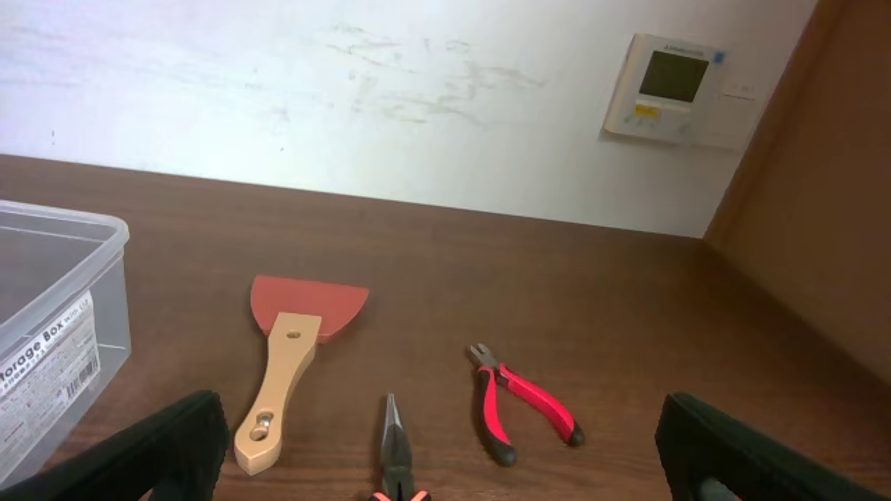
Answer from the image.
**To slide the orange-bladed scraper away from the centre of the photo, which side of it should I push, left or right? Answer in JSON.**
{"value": "right"}

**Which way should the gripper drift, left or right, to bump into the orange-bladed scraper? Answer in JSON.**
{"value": "left"}

